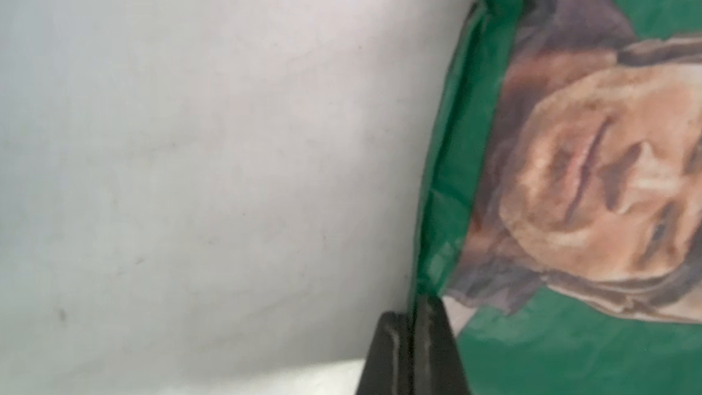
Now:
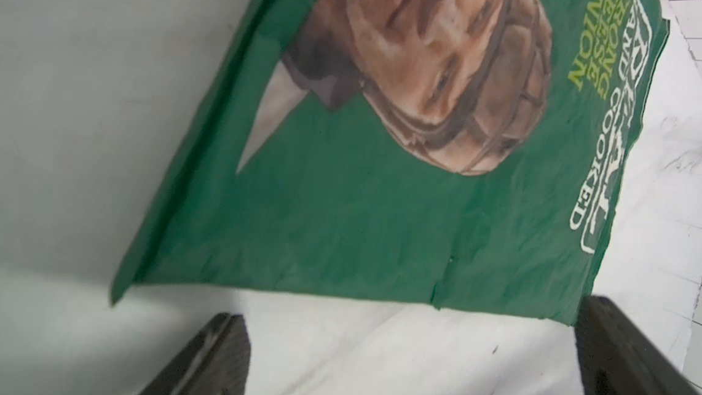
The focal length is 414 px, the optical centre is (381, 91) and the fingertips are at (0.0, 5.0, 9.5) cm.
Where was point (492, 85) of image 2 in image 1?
out of view
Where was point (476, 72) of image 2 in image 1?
out of view
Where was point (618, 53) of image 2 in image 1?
out of view
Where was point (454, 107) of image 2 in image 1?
[687, 251]
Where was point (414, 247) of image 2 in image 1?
out of view
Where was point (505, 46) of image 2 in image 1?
out of view
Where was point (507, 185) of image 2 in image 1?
out of view
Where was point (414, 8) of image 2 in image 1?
[595, 190]
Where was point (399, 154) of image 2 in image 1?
[614, 323]
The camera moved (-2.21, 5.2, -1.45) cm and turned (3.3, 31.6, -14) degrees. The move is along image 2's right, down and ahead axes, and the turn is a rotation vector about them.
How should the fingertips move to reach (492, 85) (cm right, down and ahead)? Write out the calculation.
In image 1: out of view, so can't triangulate
Estimated depth ≈ 13.9 cm
Right of the camera = (x - centre x) · depth / focal length = (492 - 381) · 13.9 / 414 = 3.7 cm
Down from the camera = (y - centre y) · depth / focal length = (85 - 91) · 13.9 / 414 = -0.2 cm
From the fingertips = (right, down, depth) - fingertips = (3.7, -0.2, 13.9) - (0.0, 5.0, 9.5) = (3.7, -5.2, 4.4) cm
Between the fingers? no
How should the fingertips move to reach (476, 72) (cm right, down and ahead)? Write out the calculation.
In image 1: out of view, so can't triangulate
Estimated depth ≈ 13.2 cm
Right of the camera = (x - centre x) · depth / focal length = (476 - 381) · 13.2 / 414 = 3.0 cm
Down from the camera = (y - centre y) · depth / focal length = (72 - 91) · 13.2 / 414 = -0.6 cm
From the fingertips = (right, down, depth) - fingertips = (3.0, -0.6, 13.2) - (0.0, 5.0, 9.5) = (3.0, -5.6, 3.7) cm
Between the fingers? no
